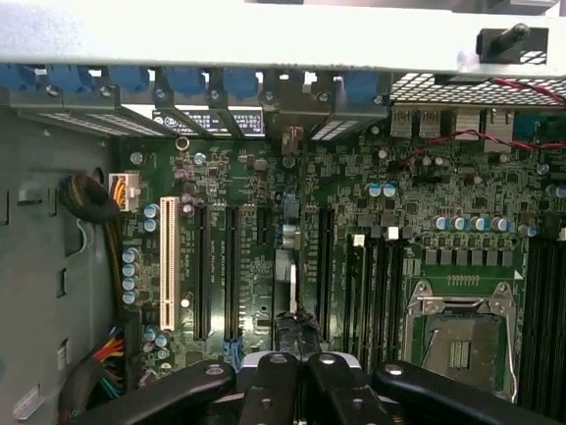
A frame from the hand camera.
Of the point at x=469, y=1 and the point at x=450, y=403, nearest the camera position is the point at x=450, y=403.
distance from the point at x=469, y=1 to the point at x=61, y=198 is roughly 0.286 metres
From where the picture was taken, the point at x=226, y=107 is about 0.146 metres away.
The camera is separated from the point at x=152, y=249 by 0.254 metres.
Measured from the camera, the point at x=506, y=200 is 0.261 metres away.
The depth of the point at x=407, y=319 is 0.264 metres.
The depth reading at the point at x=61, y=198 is 0.190 metres.
